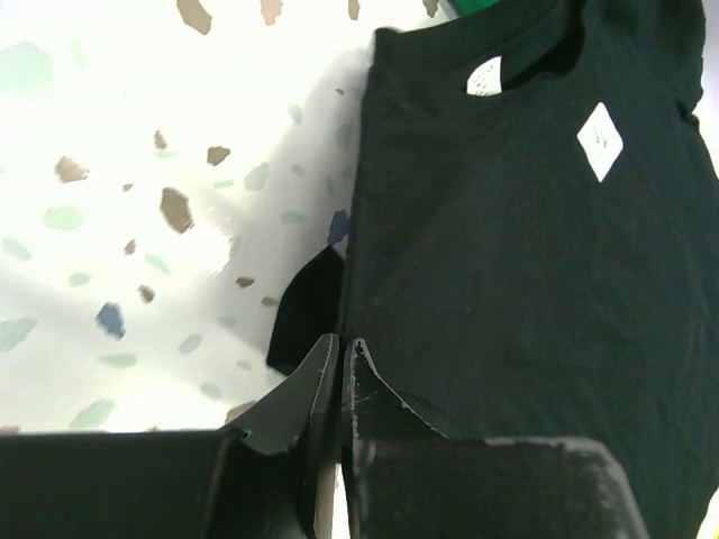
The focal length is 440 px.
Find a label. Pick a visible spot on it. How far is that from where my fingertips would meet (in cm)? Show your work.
Where the fingertips would meet: at (342, 345), depth ≈ 14.8 cm
Label: at (485, 79), depth ≈ 28.0 cm
Forward = object depth − fingertip depth = 28.0 − 14.8 = 13.2 cm
Right of the fingertips ≈ 8.5 cm
Down from the fingertips ≈ -14.9 cm
Total distance = √(forward² + right² + down²) = √(13.2² + 8.5² + (-14.9)²) = 21.6 cm
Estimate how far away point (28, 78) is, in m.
0.169
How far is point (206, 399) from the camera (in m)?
0.210
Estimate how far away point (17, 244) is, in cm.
17.0
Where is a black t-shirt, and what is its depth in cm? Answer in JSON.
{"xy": [530, 292], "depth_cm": 31.2}
